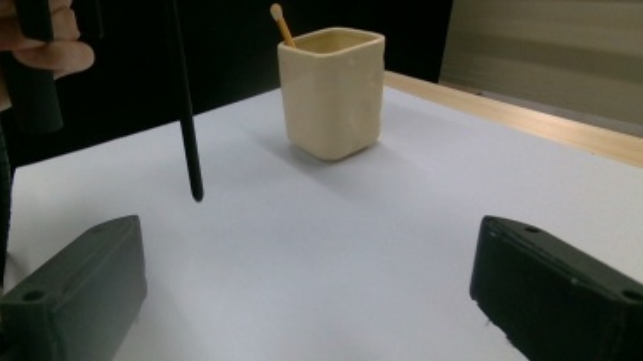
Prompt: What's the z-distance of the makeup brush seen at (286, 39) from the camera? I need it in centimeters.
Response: roughly 36.9cm

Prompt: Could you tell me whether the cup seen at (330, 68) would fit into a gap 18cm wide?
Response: yep

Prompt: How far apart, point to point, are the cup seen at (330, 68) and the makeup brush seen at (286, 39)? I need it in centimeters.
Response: roughly 7.1cm

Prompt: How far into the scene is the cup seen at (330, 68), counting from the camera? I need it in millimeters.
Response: roughly 326mm

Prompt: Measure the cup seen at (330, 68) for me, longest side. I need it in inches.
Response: roughly 5.5in

